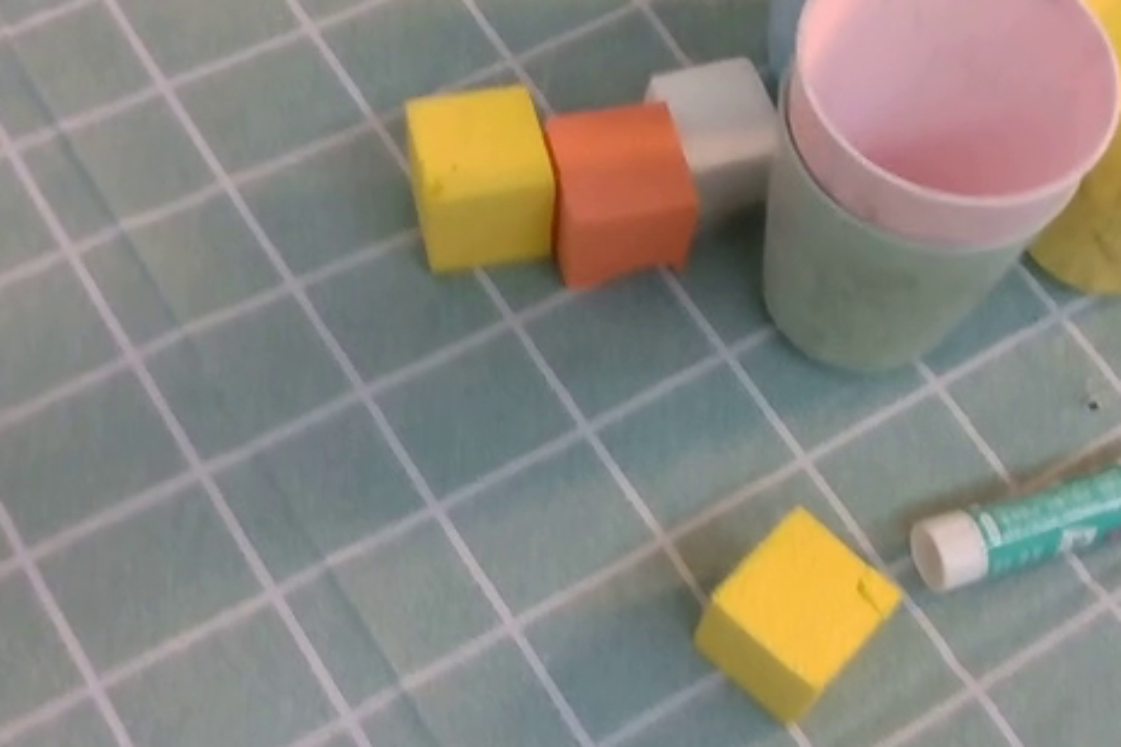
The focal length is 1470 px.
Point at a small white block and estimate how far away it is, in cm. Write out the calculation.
Location: (713, 114)
Edge pixels: (693, 65), (756, 201)
Size in the image = √((756 − 693)² + (201 − 65)²) = 150 px
True size ≈ 4.3 cm
Depth = focal length × true size ÷ size in the image = 1470 × 4.3 ÷ 150 = 42.1 cm
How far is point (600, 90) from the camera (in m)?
0.465
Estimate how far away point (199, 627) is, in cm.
37.8
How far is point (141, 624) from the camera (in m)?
0.377
